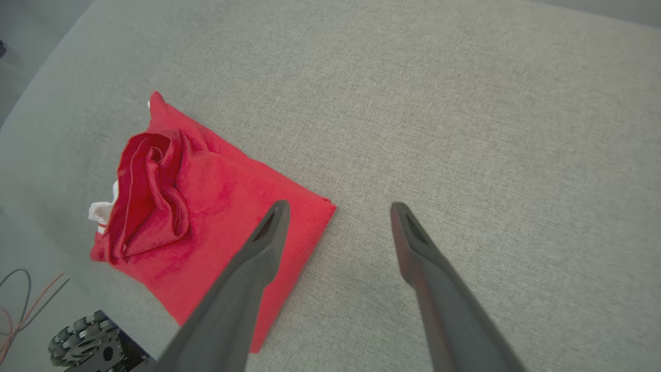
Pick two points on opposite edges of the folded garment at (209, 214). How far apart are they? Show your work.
Real span ≈ 14.7 cm
Endpoints: (161, 303), (243, 153)
Span in the image = √((243 - 161)² + (303 - 153)²) = 171 px
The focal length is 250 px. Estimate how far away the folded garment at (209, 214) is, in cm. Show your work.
Depth = focal length · real span / span in the image = 250 · 14.7 / 171 = 21.5 cm
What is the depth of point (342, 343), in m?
0.20
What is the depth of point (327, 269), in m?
0.21
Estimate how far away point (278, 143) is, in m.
0.25
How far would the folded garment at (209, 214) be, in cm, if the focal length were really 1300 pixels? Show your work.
Depth = focal length · real span / span in the image = 1300 · 14.7 / 171 = 111.8 cm
